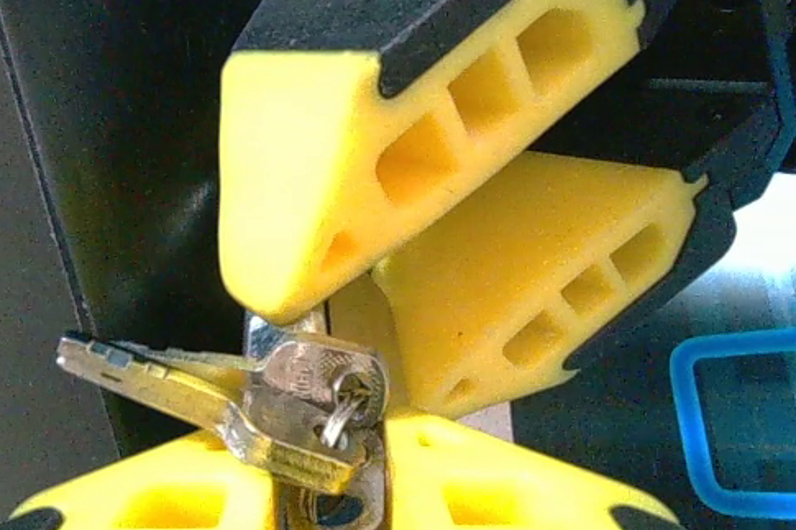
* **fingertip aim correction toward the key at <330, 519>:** 0.0 centimeters to the right, then 0.5 centimeters down
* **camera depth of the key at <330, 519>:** 8.7 centimeters
